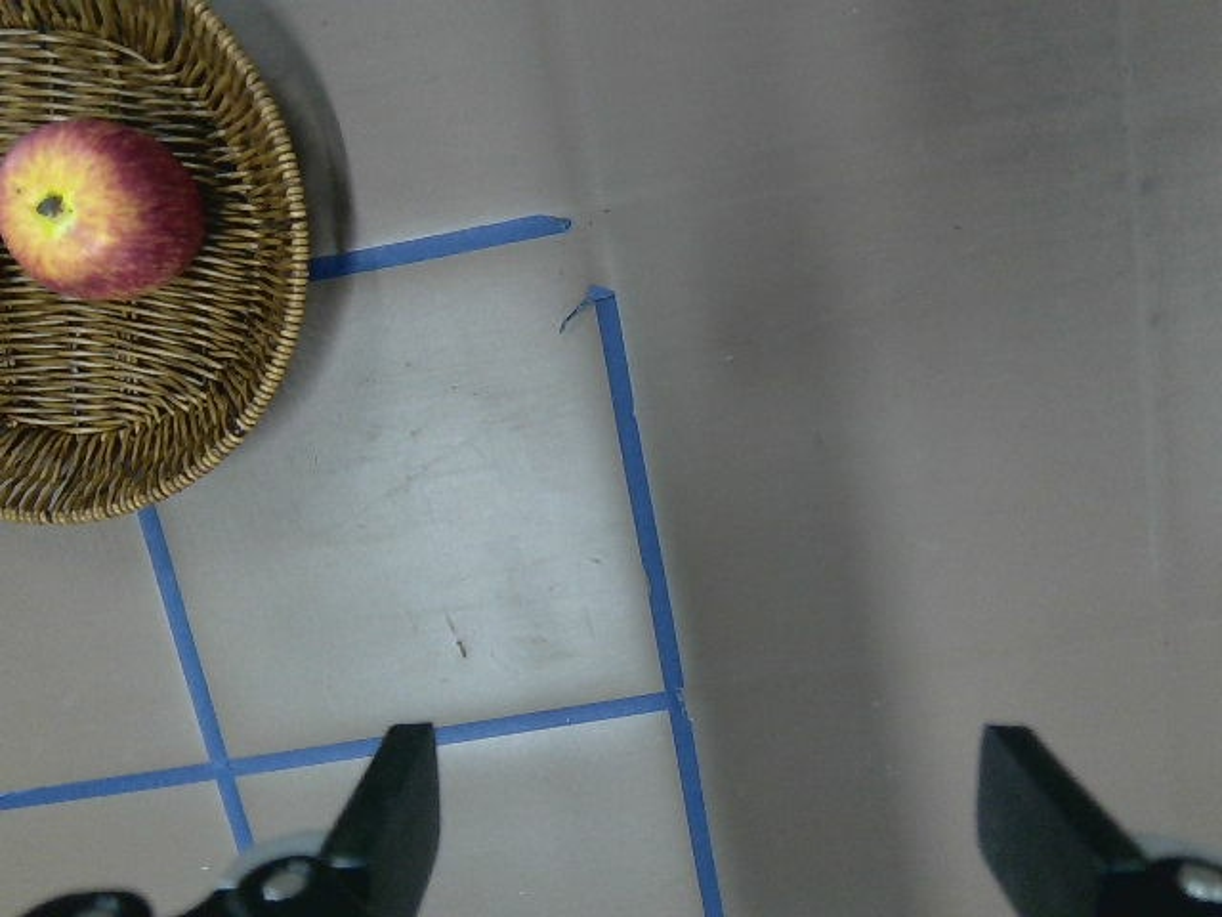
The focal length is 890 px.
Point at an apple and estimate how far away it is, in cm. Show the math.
Location: (100, 205)
Edges: (102, 121), (102, 298)
Size in pixels = 298 - 121 = 177 px
Real size ≈ 6.7 cm
Distance = focal length · real size / size in pixels = 890 · 6.7 / 177 = 33.7 cm
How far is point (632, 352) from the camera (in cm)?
40.5
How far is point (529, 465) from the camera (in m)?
0.417
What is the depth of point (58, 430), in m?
0.412
